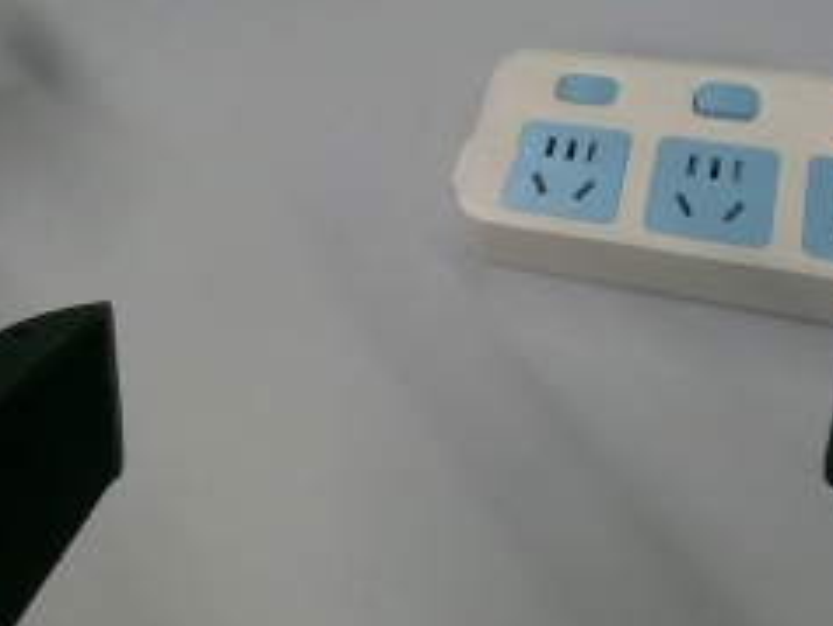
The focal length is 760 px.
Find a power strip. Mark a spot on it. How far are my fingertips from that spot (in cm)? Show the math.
Where the fingertips would meet: at (454, 316), depth ≈ 11.2 cm
Power strip: at (799, 194), depth ≈ 21.4 cm
Ahead = object depth − fingertip depth = 21.4 − 11.2 = 10.2 cm
Right of the fingertips ≈ 10.5 cm
Down from the fingertips ≈ -2.9 cm
Distance = √(ahead² + right² + down²) = √(10.2² + 10.5² + (-2.9)²) = 14.9 cm
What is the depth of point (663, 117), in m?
0.234
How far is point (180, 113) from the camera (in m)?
0.318
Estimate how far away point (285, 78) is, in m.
0.314
